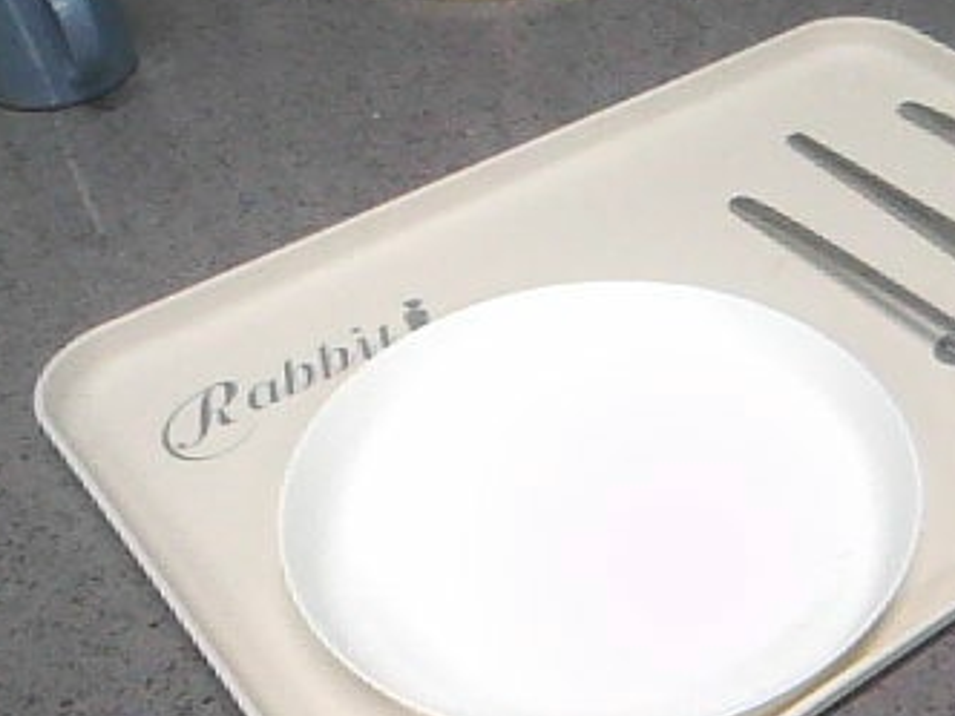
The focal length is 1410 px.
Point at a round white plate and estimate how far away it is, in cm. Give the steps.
Pixel: (599, 516)
Edge pixels: (283, 517), (919, 517)
Apparent size = 919 − 283 = 636 px
True size ≈ 17.9 cm
Distance from the camera = focal length × true size / apparent size = 1410 × 17.9 / 636 = 39.7 cm
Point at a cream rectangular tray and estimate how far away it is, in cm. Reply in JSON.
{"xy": [176, 406], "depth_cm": 45.9}
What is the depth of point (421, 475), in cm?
42.7
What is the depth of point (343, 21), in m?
0.635
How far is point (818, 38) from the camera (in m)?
0.590
